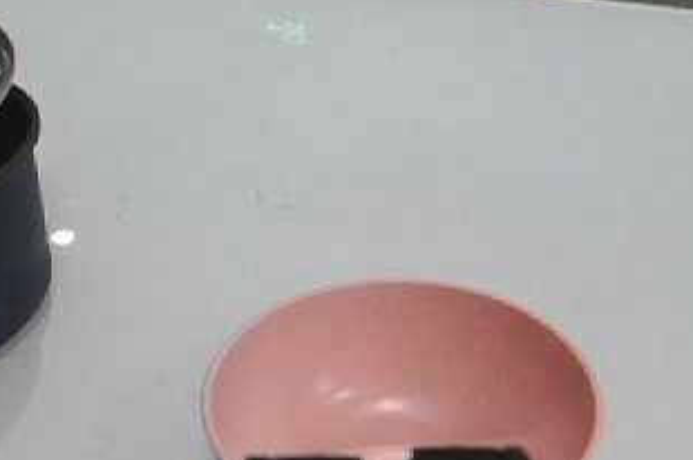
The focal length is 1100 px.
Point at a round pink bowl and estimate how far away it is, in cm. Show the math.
Location: (378, 371)
Edge pixels: (206, 428), (591, 371)
Size in the image = √((591 − 206)² + (428 − 371)²) = 389 px
Physical size ≈ 13.7 cm
Distance from the camera = focal length × physical size ÷ size in the image = 1100 × 13.7 ÷ 389 = 38.7 cm
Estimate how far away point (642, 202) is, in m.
0.599
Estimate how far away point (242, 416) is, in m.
0.377
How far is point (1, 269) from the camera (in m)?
0.461
